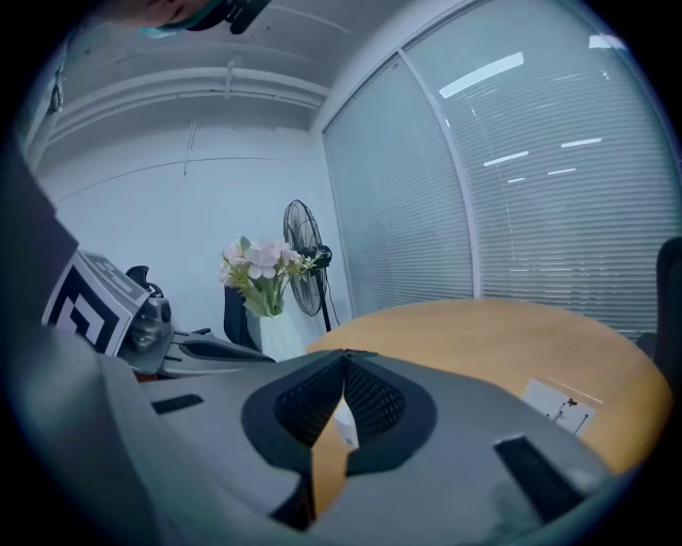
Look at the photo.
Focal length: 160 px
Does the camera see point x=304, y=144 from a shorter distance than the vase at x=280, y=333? no
